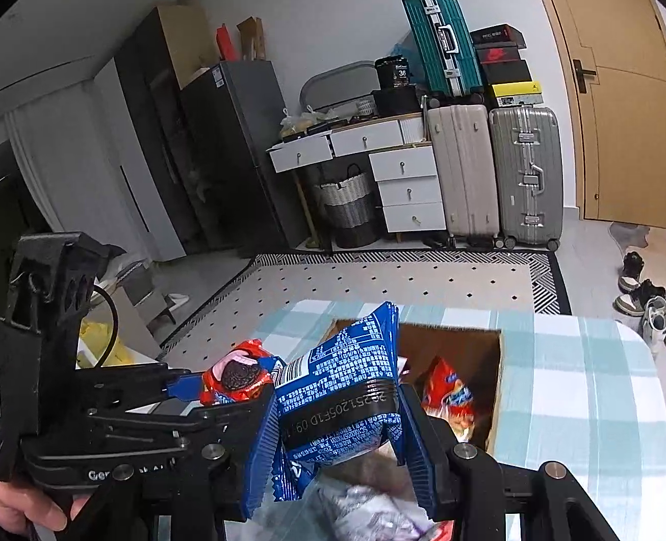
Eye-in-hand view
Query: What's the depth to the spot at 150,209?
a. 10 feet b. 5 feet c. 3 feet
Result: a. 10 feet
Query: From where this photo was taken, how far away is the spot at 252,210?
a. 2 feet b. 8 feet c. 14 feet d. 4 feet
Result: b. 8 feet
Query: closer to camera: the spot at 171,273 or the spot at 389,206?
a. the spot at 389,206 b. the spot at 171,273
Result: a. the spot at 389,206
